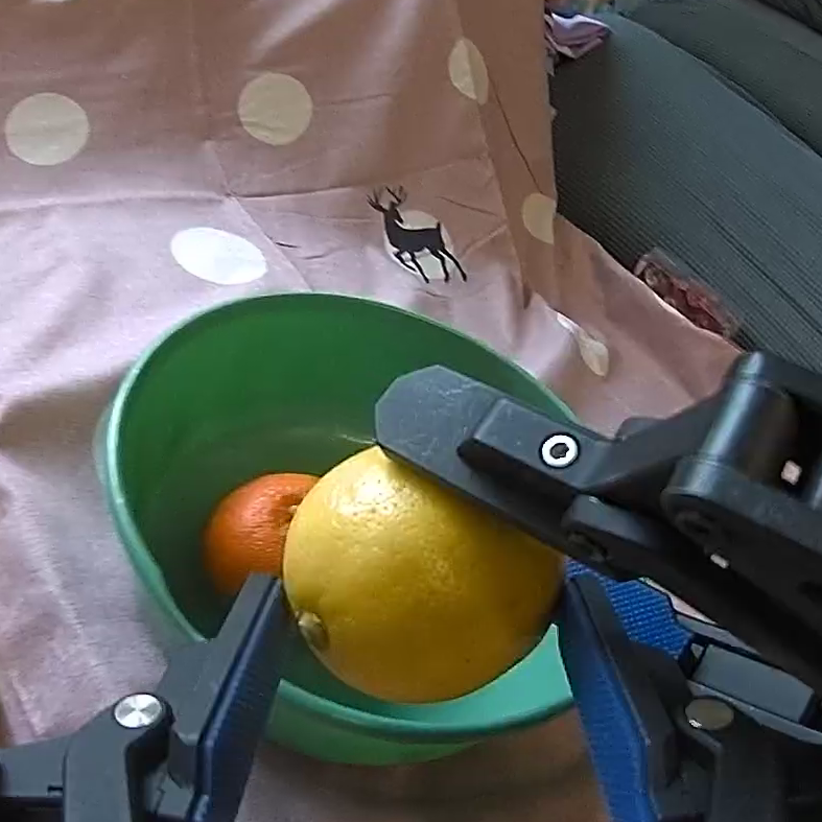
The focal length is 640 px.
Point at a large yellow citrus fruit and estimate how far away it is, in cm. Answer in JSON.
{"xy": [421, 581], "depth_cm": 9.6}
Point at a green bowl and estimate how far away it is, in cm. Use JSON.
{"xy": [139, 435], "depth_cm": 20.4}
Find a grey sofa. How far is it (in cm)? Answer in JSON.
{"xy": [797, 215], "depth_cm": 60.9}
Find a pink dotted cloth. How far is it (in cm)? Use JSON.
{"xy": [14, 247], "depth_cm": 31.1}
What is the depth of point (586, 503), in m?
0.073
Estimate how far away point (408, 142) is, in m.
0.519
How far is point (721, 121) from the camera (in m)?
0.657
